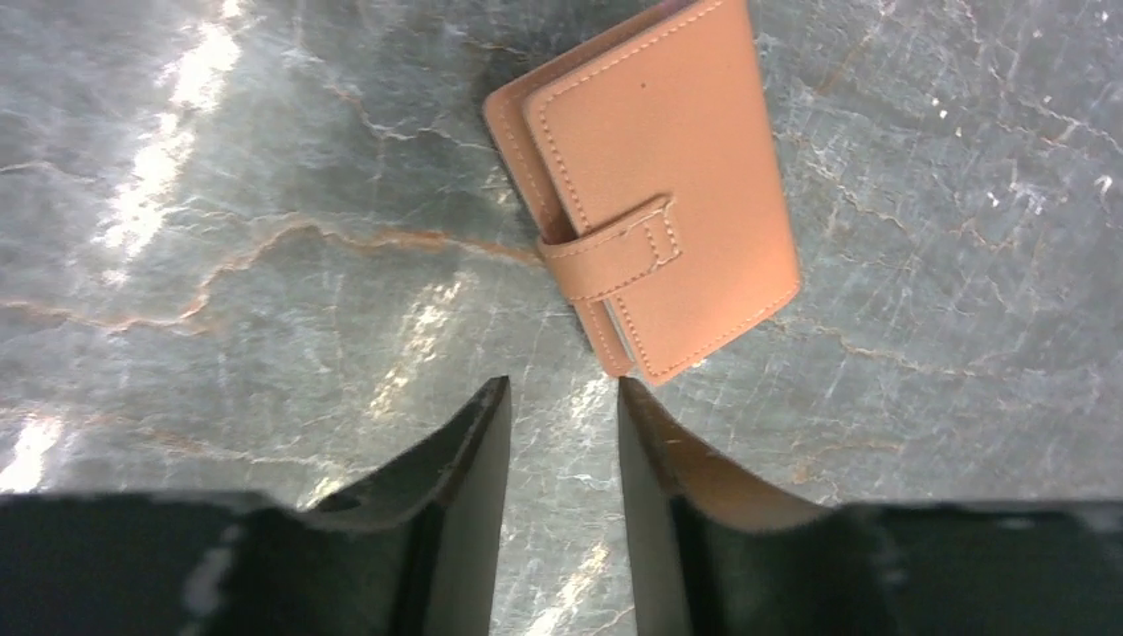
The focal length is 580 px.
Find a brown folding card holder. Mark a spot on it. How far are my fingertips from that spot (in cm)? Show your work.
Where the fingertips would meet: at (563, 391), depth ≈ 14.9 cm
Brown folding card holder: at (629, 126), depth ≈ 15.1 cm
Ahead = object depth - fingertip depth = 15.1 - 14.9 = 0.2 cm
Right of the fingertips ≈ 1.8 cm
Down from the fingertips ≈ -7.0 cm
Total distance = √(ahead² + right² + down²) = √(0.2² + 1.8² + (-7.0)²) = 7.2 cm
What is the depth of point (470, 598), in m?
0.094
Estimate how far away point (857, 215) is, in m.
0.222
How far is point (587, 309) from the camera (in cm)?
18.1
